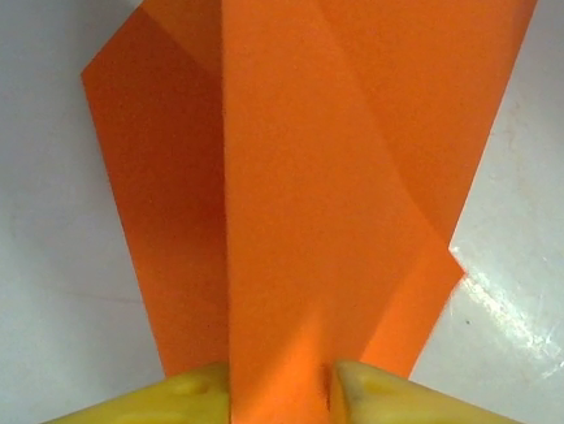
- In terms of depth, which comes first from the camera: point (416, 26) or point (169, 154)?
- Point (169, 154), by the look of it.
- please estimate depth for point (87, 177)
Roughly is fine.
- Its depth is about 116 millimetres.
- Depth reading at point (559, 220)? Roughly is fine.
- That's 137 millimetres.
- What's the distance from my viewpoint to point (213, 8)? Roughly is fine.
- It's 135 millimetres away.
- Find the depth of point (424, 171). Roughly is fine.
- Close to 133 millimetres.
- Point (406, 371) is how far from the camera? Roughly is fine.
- Estimated at 116 millimetres.
